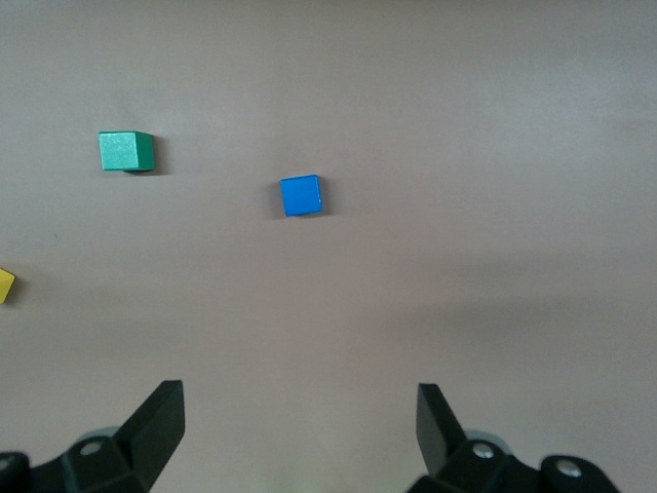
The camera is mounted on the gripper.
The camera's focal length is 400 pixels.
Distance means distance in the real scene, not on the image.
Going straight from point (544, 191) to point (505, 405) covers 344 millimeters.
Going straight from point (504, 276) to point (429, 35) covers 364 millimeters.
Going straight from point (349, 91) to point (428, 417) covers 502 millimeters.
From the lens, point (504, 276) is about 601 millimeters away.
